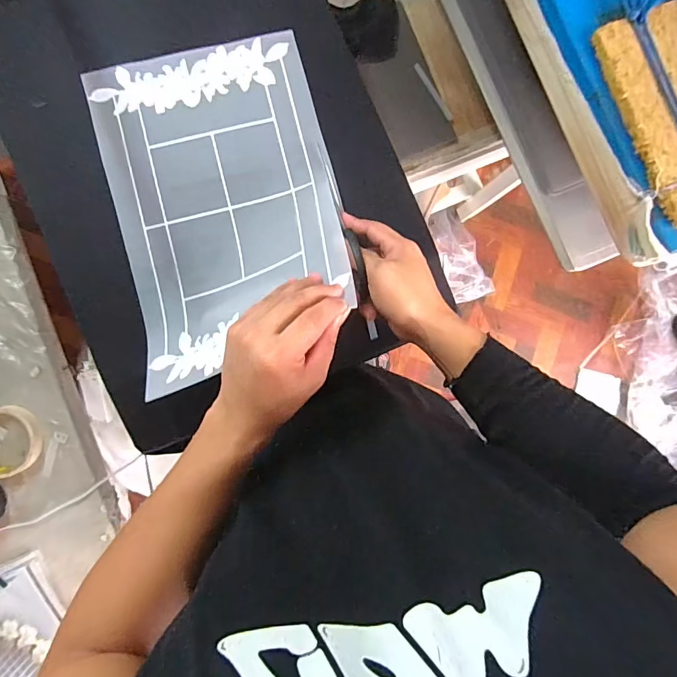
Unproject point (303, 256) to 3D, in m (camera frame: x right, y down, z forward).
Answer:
(-0.037, -0.086, 0.423)

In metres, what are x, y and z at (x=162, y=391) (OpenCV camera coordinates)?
(-0.181, 0.052, 0.422)

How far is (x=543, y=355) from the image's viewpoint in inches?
58.07

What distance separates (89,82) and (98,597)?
1.721 ft

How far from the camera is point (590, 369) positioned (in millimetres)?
1551

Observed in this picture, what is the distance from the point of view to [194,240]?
465 mm

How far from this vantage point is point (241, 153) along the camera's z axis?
18.52 inches

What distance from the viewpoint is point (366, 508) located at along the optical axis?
29.8 centimetres

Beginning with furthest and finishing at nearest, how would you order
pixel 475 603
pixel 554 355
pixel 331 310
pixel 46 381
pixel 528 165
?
pixel 554 355 → pixel 46 381 → pixel 528 165 → pixel 331 310 → pixel 475 603

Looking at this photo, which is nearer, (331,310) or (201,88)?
(331,310)

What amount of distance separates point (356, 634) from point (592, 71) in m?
0.47

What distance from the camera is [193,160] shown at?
465mm

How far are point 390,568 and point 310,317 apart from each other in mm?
170

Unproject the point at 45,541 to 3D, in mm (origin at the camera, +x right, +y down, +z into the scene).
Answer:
(-411, 281, 581)

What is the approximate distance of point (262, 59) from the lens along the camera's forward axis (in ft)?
1.55

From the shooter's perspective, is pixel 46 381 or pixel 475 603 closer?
pixel 475 603

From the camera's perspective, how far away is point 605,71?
1.227 feet

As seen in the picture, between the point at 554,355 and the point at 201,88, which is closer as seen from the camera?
the point at 201,88

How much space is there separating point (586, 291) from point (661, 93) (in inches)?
51.63

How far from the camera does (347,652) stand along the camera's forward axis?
20.4 centimetres

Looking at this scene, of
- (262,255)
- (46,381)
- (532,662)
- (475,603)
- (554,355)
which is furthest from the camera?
(554,355)

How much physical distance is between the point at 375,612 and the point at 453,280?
50.80 inches

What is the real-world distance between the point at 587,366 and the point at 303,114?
1.45 m
